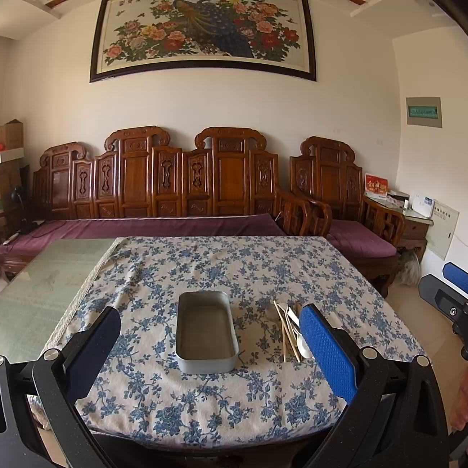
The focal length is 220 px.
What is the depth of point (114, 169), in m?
1.508
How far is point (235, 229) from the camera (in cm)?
134.7
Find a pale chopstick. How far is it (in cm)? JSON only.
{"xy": [277, 306], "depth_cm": 55.5}
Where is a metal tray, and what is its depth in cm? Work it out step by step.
Pixel: (207, 343)
Endpoints: (176, 333), (234, 331)
Size in the image = sqrt((234 - 176)^2 + (333 - 331)^2) = 58 px
Physical size ≈ 13.3 cm
Distance from the camera = focal length * physical size / size in the image = 220 * 13.3 / 58 = 50.4 cm
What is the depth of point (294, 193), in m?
1.461
